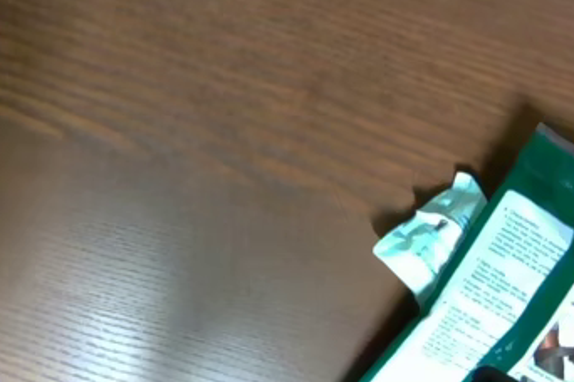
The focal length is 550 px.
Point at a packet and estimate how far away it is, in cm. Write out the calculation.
Location: (415, 250)
Edge pixels: (397, 276), (484, 199)
Size in pixels = sqrt((484 - 397)**2 + (276 - 199)**2) = 116 px
Actual size ~ 7.6 cm
Depth = focal length * actual size / size in pixels = 550 * 7.6 / 116 = 36.0 cm
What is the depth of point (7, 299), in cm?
38.5
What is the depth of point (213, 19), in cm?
35.8
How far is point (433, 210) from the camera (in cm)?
36.2
